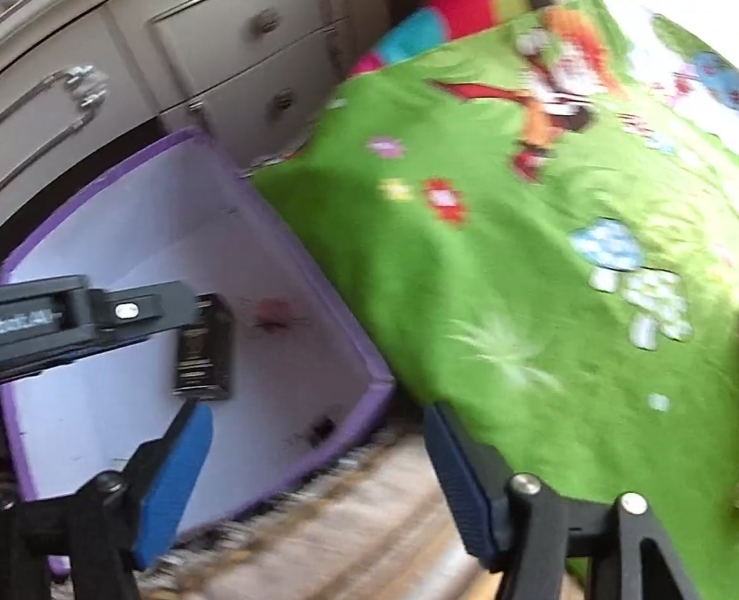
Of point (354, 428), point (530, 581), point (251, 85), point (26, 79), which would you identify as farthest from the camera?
point (251, 85)

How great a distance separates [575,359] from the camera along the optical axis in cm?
19.2

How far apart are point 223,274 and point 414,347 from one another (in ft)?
0.770

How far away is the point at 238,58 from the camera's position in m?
0.357

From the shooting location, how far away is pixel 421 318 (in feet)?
0.661

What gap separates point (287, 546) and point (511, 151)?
0.283 metres

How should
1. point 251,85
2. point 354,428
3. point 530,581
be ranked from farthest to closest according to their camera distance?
point 251,85 > point 354,428 > point 530,581

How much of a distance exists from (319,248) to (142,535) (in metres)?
0.188

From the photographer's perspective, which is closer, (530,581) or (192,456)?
(530,581)

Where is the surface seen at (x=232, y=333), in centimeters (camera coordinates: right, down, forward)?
(-11.5, 2.8, 32.0)

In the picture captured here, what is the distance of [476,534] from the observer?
72 mm

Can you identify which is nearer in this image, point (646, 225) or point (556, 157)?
point (646, 225)

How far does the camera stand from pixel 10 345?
6.3 cm

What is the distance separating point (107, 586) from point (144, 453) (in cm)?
4.2

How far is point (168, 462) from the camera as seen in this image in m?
0.078

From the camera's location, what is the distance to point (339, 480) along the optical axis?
0.561 feet

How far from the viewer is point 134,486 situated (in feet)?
0.220

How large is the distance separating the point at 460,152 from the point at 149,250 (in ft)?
1.072

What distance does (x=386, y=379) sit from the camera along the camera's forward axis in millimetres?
190

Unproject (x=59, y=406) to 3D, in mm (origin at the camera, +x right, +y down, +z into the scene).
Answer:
(-265, 94, 256)

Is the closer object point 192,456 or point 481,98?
point 192,456

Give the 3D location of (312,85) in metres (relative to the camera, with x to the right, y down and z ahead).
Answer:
(-0.067, -0.280, 0.460)

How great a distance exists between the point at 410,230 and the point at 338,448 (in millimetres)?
121
